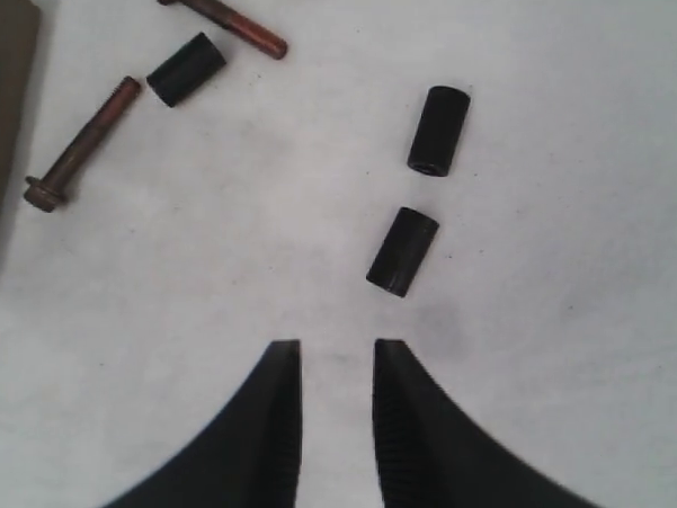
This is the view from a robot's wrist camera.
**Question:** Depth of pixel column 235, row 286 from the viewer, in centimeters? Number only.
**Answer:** 23

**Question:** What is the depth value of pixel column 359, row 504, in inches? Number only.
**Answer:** 9

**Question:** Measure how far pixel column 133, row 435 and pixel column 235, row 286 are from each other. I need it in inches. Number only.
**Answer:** 3

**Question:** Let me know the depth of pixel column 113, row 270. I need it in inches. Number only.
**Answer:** 9

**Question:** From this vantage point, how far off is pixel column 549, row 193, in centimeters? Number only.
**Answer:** 21

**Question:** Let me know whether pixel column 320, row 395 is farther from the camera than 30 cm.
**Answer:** Nope.

